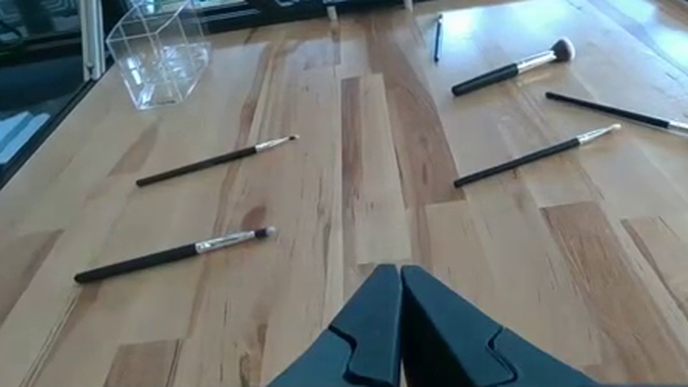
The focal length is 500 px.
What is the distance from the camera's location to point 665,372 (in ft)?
0.746

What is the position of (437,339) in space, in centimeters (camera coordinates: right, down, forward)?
(1.4, 2.2, 7.3)

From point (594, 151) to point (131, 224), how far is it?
0.356 meters

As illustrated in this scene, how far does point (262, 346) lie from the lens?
0.906 ft

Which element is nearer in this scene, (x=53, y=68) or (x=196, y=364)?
(x=196, y=364)

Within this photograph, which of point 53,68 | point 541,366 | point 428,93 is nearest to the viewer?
point 541,366

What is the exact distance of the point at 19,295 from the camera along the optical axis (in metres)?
0.341

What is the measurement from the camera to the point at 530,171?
361mm

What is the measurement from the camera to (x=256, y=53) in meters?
0.636

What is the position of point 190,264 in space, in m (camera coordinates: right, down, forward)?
(-0.104, 0.048, 0.340)

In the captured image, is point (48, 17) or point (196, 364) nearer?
point (196, 364)

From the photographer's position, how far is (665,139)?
36.5 centimetres

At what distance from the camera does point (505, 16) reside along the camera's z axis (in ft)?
2.001

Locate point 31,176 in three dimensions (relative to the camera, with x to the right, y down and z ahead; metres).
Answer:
(-0.290, -0.016, 0.468)

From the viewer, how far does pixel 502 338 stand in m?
0.070

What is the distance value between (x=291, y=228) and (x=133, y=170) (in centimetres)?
18.7

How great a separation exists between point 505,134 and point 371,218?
142 mm

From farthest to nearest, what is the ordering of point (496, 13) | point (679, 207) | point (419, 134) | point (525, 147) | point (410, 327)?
1. point (496, 13)
2. point (419, 134)
3. point (525, 147)
4. point (679, 207)
5. point (410, 327)

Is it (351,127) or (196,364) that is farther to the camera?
(351,127)

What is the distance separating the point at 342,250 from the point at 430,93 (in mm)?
220

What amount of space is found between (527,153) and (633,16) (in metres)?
0.310

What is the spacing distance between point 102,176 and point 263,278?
22.1cm

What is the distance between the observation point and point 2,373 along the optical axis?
289 mm
